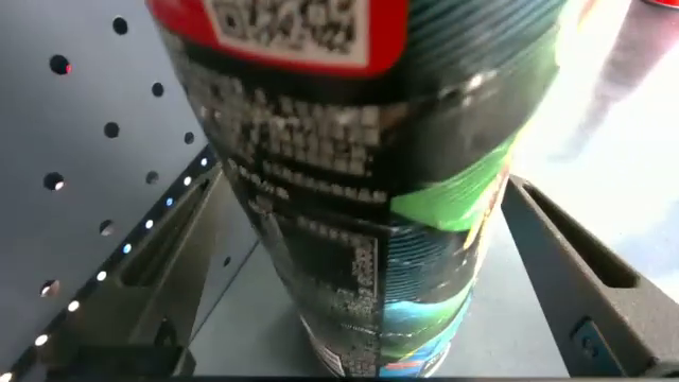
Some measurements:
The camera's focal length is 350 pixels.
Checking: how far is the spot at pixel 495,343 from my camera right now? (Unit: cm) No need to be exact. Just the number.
15
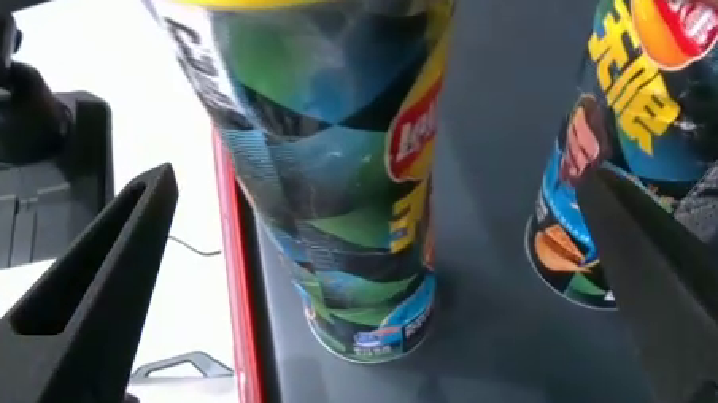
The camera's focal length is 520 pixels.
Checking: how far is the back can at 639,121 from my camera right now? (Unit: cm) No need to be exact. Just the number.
16
